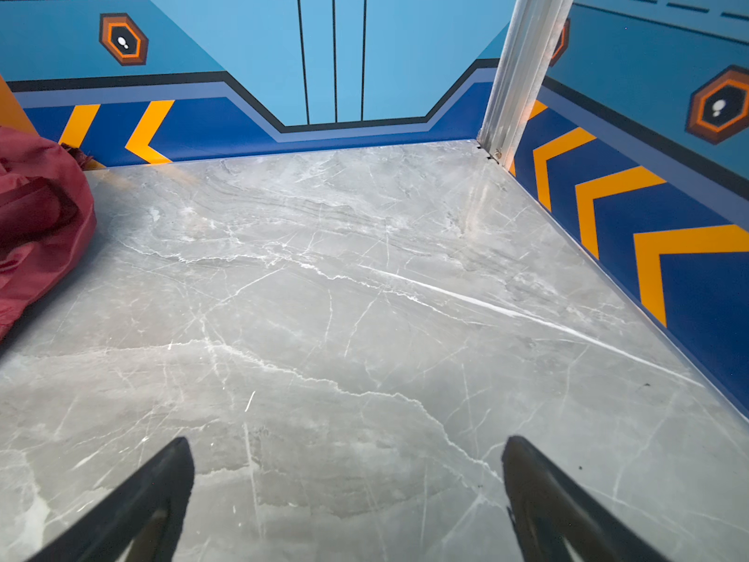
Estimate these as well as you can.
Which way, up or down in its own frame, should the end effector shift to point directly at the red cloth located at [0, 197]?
Up
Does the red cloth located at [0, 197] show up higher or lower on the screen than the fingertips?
Higher
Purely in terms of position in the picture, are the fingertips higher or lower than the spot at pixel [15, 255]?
Lower
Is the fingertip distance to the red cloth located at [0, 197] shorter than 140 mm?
No
